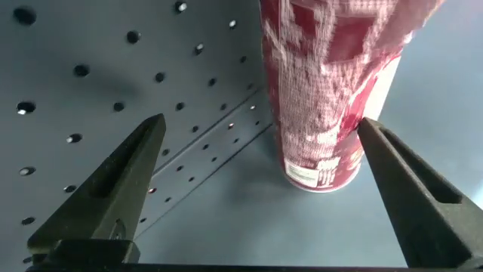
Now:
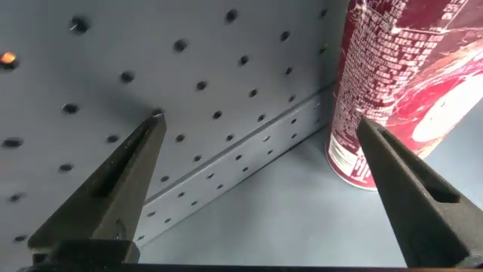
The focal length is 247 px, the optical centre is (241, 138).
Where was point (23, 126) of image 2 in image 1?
out of view
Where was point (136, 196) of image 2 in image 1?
on the gripper
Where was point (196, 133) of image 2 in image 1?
hidden
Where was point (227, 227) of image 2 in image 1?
[187, 230]
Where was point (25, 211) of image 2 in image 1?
out of view
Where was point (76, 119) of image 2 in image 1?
out of view
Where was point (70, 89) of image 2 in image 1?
out of view
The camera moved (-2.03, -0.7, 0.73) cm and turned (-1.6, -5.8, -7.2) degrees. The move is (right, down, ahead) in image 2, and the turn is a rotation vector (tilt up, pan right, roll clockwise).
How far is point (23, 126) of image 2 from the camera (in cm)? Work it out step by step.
In image 1: out of view, so can't triangulate
Estimated depth ≈ 8.8 cm
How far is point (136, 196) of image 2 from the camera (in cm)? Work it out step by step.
In image 1: it moves with the camera, so can't triangulate
Estimated depth ≈ 9.4 cm
